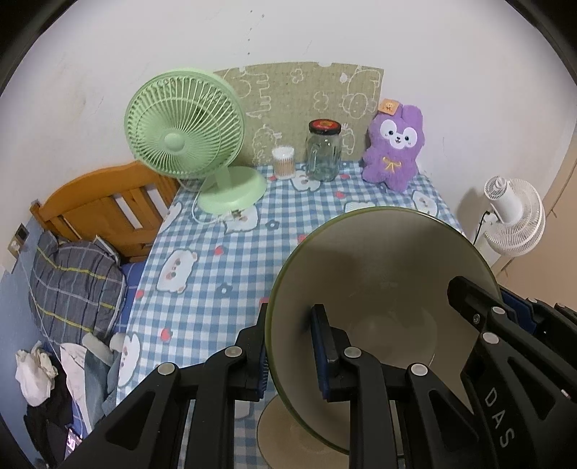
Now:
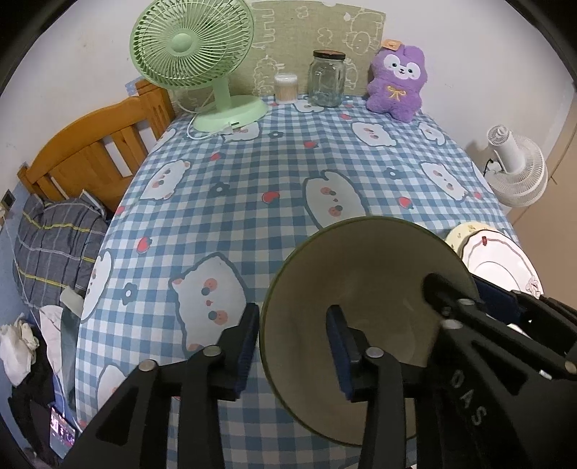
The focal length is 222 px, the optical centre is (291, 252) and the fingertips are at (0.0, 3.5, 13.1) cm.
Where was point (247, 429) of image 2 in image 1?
[248, 451]
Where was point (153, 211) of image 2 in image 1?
[170, 303]
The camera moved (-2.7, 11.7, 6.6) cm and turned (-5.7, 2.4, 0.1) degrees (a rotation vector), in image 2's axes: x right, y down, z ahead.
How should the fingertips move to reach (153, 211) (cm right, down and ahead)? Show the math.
In image 1: (170, 303)
Lens distortion: too large to triangulate
Estimated depth ≈ 27.3 cm
Right of the camera ≈ -19.9 cm
Down from the camera ≈ -5.9 cm
From the fingertips = (right, down, depth) − fingertips = (-19.9, -5.9, 27.3) − (0.0, 3.5, 13.1) = (-19.9, -9.4, 14.2) cm
Between the fingers? no
